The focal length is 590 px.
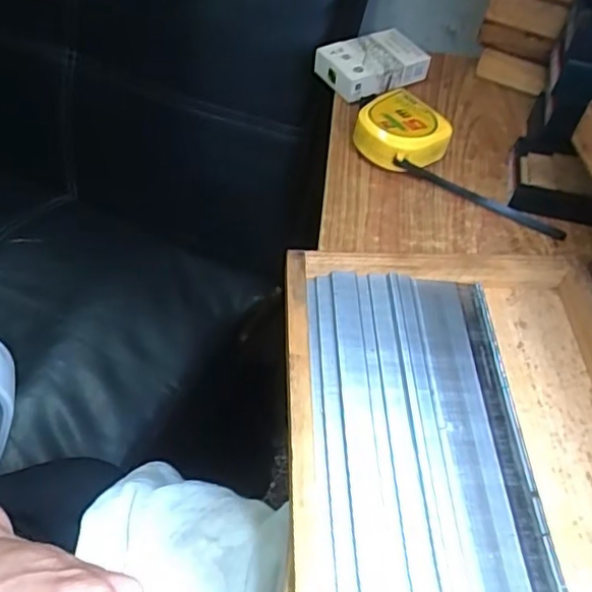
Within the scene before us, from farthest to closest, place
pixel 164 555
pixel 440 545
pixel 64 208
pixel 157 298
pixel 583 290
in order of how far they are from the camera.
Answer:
pixel 64 208, pixel 157 298, pixel 164 555, pixel 583 290, pixel 440 545

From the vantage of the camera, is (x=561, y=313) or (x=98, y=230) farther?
(x=98, y=230)

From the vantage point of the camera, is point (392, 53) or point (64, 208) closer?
point (392, 53)

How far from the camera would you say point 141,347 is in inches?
30.47

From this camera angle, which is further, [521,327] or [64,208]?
[64,208]

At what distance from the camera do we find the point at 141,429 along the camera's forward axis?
2.339ft

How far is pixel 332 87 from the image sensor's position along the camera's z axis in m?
0.527

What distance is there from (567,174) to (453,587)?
318 mm

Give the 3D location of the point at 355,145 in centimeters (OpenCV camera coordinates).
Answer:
(4.8, -12.0, 47.1)

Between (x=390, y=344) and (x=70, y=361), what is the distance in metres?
0.522

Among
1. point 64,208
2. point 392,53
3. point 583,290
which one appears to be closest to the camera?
point 583,290

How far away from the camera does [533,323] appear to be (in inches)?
15.07

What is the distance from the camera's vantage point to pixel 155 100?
81.4 cm

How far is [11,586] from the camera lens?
220 millimetres

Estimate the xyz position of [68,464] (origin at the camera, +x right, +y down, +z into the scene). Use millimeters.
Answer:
(-238, 176, 615)

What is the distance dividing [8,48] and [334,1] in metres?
0.498

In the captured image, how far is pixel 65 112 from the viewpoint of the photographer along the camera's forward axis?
92.4 cm

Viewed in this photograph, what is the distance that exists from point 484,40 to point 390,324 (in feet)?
1.048

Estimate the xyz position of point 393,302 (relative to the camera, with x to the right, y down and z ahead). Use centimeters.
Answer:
(6.2, 0.4, 37.4)

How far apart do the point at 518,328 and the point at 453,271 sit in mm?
55

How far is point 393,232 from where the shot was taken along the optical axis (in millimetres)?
432

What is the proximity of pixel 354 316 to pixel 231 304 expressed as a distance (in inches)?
18.85

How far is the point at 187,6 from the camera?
2.378 feet
